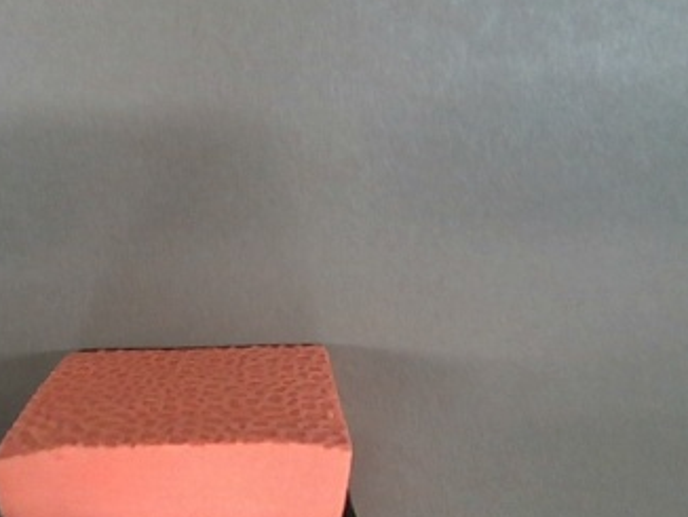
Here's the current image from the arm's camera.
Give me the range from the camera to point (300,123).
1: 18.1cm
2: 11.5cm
1
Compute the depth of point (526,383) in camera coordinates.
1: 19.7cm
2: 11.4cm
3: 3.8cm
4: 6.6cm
1
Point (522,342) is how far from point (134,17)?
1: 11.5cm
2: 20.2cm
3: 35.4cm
1
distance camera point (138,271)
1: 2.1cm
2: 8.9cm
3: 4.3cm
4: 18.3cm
4
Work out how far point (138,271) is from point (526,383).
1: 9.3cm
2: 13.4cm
1
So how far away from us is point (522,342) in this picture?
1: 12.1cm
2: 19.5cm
2
